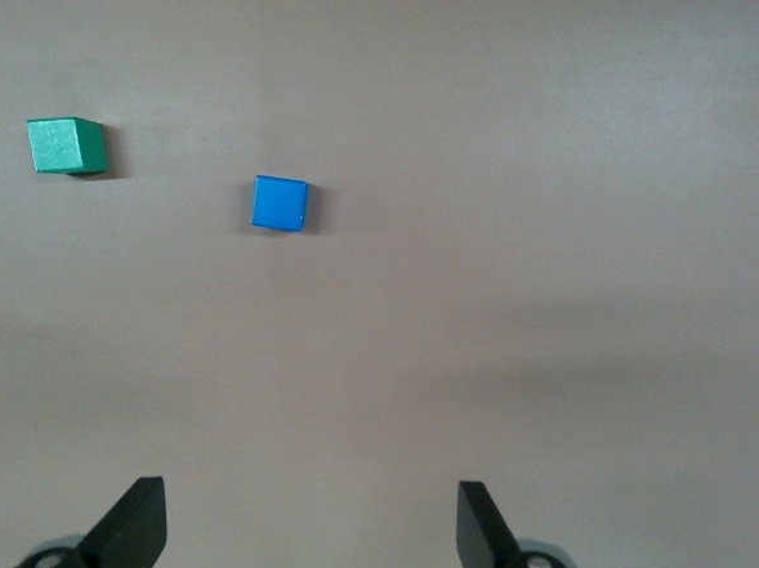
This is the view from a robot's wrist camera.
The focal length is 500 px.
the blue block near <278, 205> in-plane end effector correction: left 5.7 cm; up 12.6 cm
the blue block near <278, 205> camera depth: 49.9 cm
